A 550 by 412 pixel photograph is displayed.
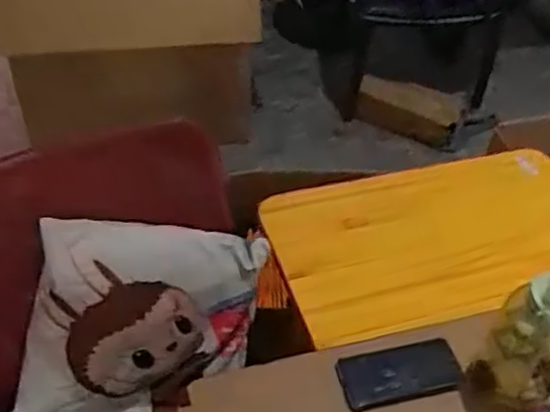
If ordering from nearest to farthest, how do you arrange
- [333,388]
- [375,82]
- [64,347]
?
[333,388] → [64,347] → [375,82]

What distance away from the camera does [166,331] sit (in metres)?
1.041

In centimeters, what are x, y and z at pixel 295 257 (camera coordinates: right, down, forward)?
(3.5, 8.7, 112.7)

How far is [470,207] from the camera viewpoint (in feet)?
3.784

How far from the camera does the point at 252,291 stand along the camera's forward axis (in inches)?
42.44

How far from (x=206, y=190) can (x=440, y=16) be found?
3.504 feet

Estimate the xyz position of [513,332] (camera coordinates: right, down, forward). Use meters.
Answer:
(0.304, 0.162, 0.842)

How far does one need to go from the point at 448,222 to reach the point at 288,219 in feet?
0.894

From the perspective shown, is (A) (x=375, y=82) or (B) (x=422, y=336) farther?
(A) (x=375, y=82)

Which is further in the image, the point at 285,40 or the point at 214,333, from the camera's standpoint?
the point at 285,40

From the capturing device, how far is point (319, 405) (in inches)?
34.33

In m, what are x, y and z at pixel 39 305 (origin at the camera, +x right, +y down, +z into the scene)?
(-0.336, 0.142, 0.968)

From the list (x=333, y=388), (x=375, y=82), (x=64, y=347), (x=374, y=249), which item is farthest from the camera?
(x=375, y=82)

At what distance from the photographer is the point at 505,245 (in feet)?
3.676

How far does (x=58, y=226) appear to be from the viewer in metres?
0.927

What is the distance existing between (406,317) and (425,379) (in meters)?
0.128

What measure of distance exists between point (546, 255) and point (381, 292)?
0.315 m

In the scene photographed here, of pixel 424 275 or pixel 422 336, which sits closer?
pixel 422 336

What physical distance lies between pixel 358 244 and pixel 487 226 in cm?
22.4

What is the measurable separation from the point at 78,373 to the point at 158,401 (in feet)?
0.482

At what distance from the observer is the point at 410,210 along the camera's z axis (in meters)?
1.140

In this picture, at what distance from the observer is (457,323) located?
0.968m

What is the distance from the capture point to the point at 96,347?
99.6cm
